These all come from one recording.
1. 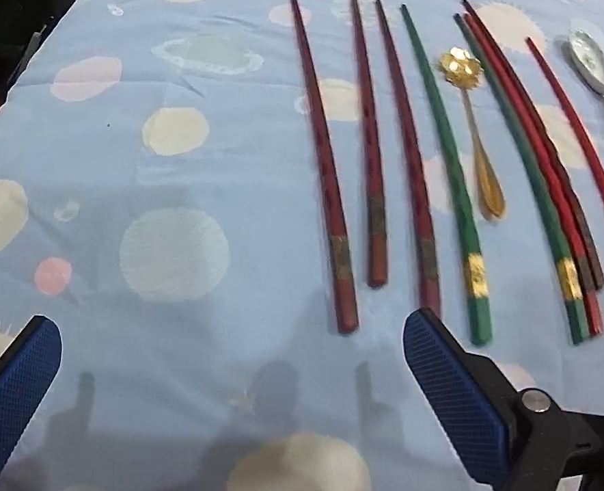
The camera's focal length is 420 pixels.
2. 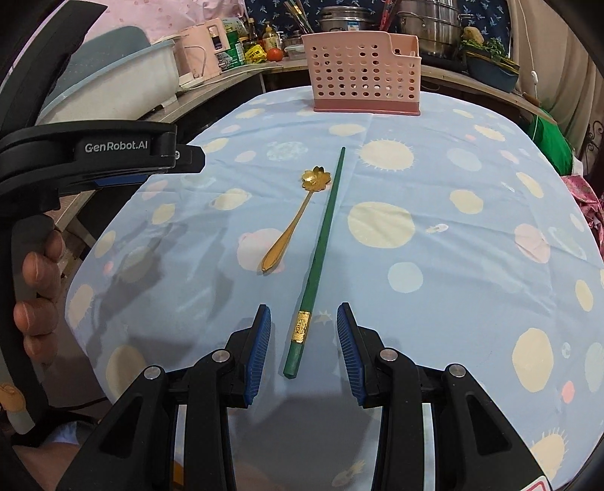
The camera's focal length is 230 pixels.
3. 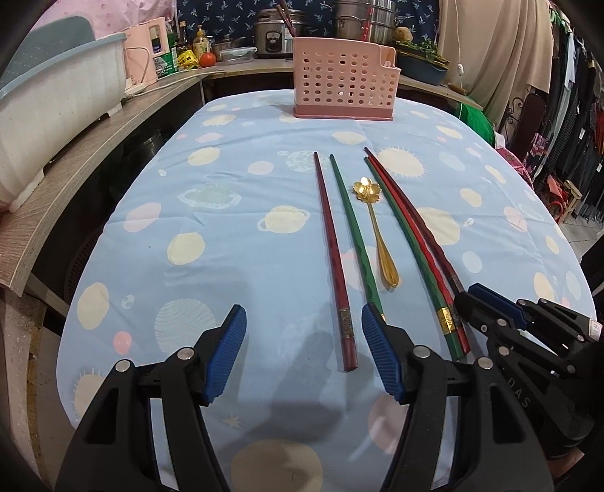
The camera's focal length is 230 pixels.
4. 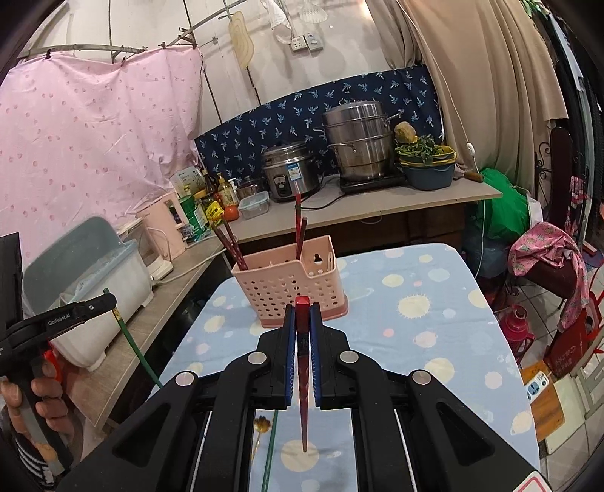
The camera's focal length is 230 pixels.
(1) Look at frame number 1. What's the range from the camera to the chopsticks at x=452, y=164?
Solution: 0.200 meters
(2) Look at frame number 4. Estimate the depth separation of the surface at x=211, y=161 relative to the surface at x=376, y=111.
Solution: 0.570 meters
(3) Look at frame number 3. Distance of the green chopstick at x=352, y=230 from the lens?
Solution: 0.190 meters
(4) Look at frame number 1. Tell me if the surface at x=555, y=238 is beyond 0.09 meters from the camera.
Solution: yes
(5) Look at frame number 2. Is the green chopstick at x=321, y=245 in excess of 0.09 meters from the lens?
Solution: yes
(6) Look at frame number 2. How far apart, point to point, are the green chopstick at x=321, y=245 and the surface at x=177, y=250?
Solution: 0.133 meters
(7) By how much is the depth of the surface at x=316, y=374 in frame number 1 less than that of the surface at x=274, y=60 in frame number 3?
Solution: 0.570 meters
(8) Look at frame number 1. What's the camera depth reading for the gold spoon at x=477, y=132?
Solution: 0.215 meters
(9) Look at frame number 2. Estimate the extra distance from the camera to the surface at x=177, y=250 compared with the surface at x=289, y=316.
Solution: 0.054 meters
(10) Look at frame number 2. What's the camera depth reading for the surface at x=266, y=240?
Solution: 0.183 meters
